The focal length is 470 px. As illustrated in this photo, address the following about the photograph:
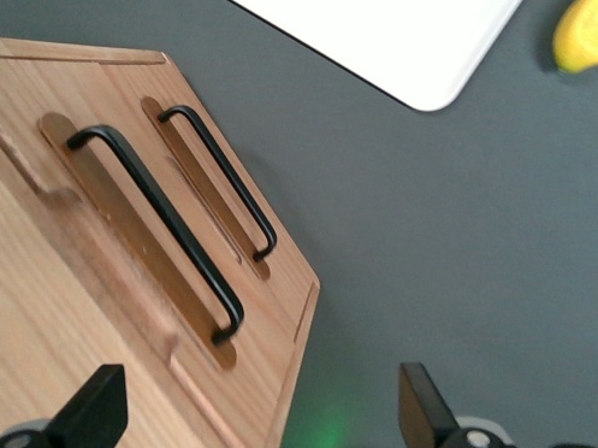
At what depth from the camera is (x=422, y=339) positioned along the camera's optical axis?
1.987 feet

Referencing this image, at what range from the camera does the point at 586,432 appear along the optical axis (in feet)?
2.002

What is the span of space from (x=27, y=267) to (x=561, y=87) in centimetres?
50.8

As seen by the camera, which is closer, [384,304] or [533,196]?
[533,196]

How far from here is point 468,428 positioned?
10.2cm

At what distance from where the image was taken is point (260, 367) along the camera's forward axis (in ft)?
1.205

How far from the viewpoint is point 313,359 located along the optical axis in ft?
2.118

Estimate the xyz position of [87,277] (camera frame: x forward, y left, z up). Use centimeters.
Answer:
(26.2, 12.1, -3.1)

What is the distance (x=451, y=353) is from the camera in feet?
1.985

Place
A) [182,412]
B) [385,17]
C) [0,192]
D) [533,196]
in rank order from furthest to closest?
[533,196] > [385,17] > [182,412] > [0,192]

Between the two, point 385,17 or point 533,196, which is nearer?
point 385,17

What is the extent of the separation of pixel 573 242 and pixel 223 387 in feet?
1.419

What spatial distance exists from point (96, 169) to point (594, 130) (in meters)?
0.486

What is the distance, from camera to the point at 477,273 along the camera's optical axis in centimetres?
56.3

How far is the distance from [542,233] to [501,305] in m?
0.102

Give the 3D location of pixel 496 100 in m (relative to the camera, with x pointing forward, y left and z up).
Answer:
(0.495, -0.210, 0.132)

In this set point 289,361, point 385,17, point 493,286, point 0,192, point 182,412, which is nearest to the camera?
point 0,192

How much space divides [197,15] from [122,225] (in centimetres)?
32.3

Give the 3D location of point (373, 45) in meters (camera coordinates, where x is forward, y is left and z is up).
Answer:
(0.493, -0.080, 0.192)

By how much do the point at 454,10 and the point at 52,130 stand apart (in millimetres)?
398

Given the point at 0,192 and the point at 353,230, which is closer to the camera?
the point at 0,192

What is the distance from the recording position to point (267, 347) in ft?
1.304

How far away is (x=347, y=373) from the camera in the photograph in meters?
0.644
